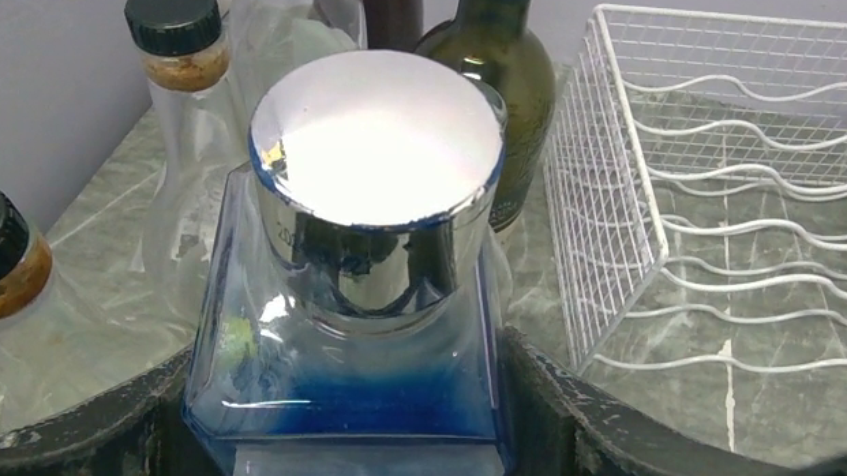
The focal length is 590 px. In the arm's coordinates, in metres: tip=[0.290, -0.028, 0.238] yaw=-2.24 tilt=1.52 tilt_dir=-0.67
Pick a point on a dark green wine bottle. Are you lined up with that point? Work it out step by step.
Dark green wine bottle: at (484, 44)
Spot straight below the gripper: (376, 336)
Offset right in the picture ≈ 0.039 m
Offset up in the picture ≈ 0.147 m
Picture right, in the arm's axes = (cos(yaw), sin(yaw)) = (cos(-2.24), sin(-2.24)) = (-0.620, -0.784)
Picture up, in the arm's axes = (-sin(yaw), cos(yaw)) = (0.784, -0.620)
Move = offset right × picture right + offset up × picture up = 0.039 × (-0.620, -0.784) + 0.147 × (0.784, -0.620) = (0.091, -0.122) m
Target = tip + move = (0.290, -0.028) + (0.091, -0.122) = (0.381, -0.150) m
Length of the move = √(0.091² + (-0.122)²) = 0.152 m
Lined up (within 0.02 m)? 0.152 ≥ 0.02, so no
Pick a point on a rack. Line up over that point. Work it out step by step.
Rack: at (705, 212)
Spot straight below the gripper: (376, 336)
Offset right in the picture ≈ 0.276 m
Offset up in the picture ≈ 0.254 m
Picture right, in the arm's axes = (cos(yaw), sin(yaw)) = (cos(-2.24), sin(-2.24)) = (-0.620, -0.784)
Picture up, in the arm's axes = (-sin(yaw), cos(yaw)) = (0.784, -0.620)
Move = offset right × picture right + offset up × picture up = 0.276 × (-0.620, -0.784) + 0.254 × (0.784, -0.620) = (0.028, -0.374) m
Target = tip + move = (0.290, -0.028) + (0.028, -0.374) = (0.318, -0.402) m
Length of the move = √(0.028² + (-0.374)²) = 0.375 m
Lined up before the move (within 0.02 m)? 0.375 ≥ 0.02, so no
